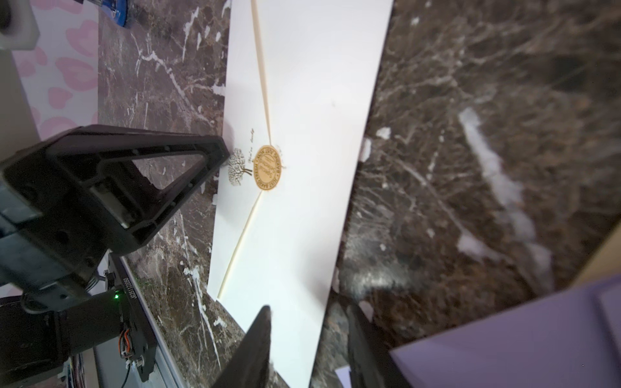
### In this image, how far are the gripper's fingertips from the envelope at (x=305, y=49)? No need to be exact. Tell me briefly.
Something like 5 inches.

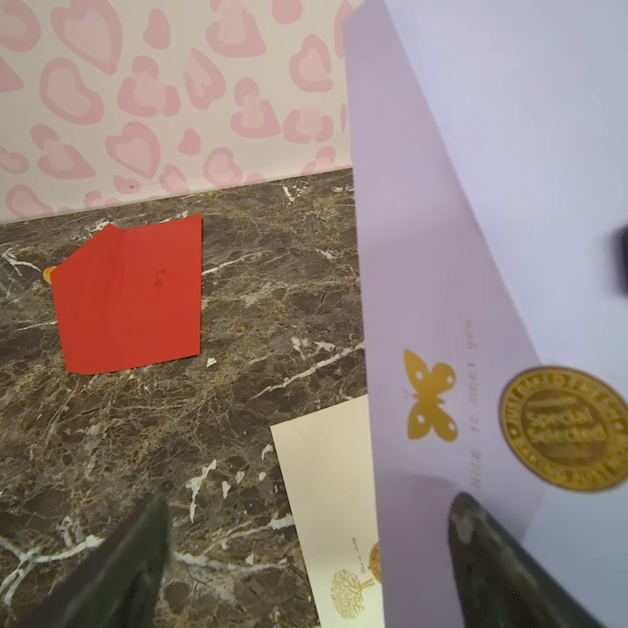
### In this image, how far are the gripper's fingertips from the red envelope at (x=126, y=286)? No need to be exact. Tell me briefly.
Something like 15 inches.

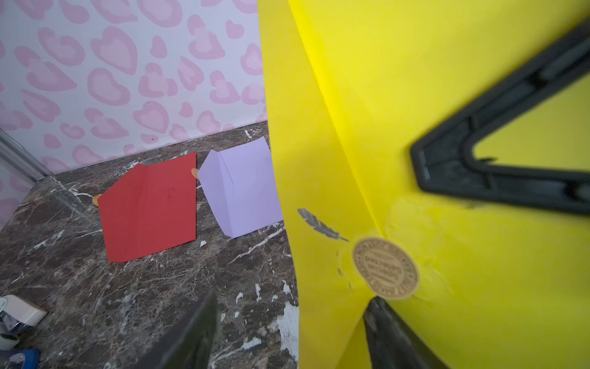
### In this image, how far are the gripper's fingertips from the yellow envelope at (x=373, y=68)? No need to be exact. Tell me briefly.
Something like 4 inches.

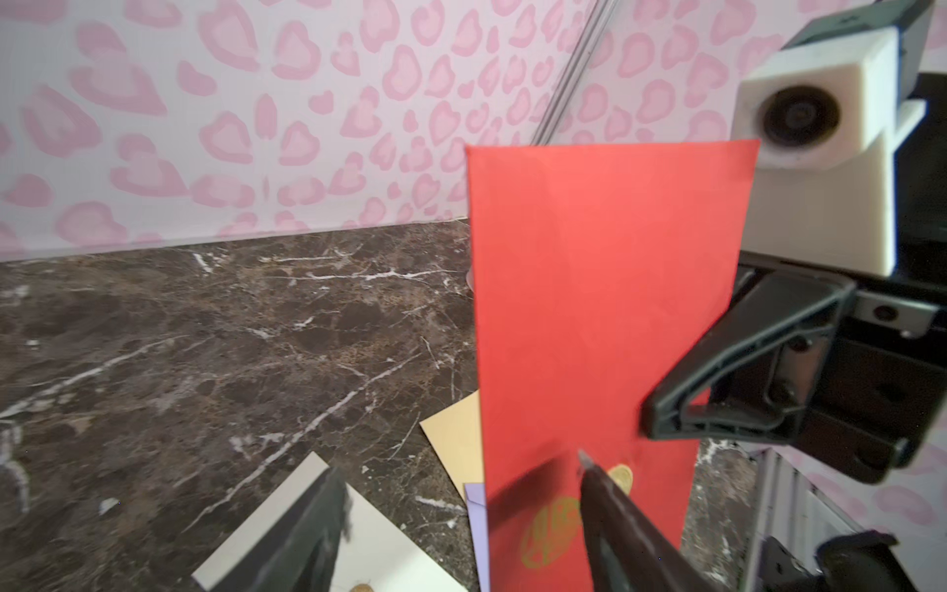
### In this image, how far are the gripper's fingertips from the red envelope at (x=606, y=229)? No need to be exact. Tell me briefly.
Something like 3 inches.

